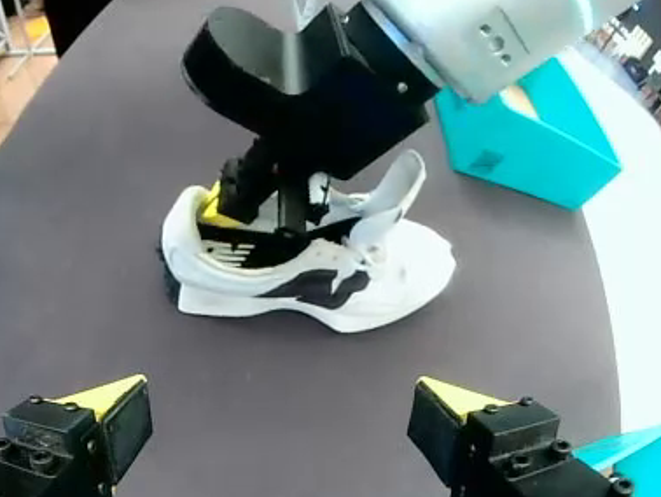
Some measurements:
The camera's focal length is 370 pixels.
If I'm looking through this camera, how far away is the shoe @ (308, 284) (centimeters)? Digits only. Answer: 29.7
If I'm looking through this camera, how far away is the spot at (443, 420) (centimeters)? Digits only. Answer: 9.0
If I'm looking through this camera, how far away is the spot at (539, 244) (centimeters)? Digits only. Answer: 51.5
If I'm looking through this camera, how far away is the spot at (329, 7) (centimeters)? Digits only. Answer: 17.0
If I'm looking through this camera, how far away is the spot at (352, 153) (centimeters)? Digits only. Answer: 19.0
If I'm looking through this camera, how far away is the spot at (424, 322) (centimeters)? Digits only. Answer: 39.4
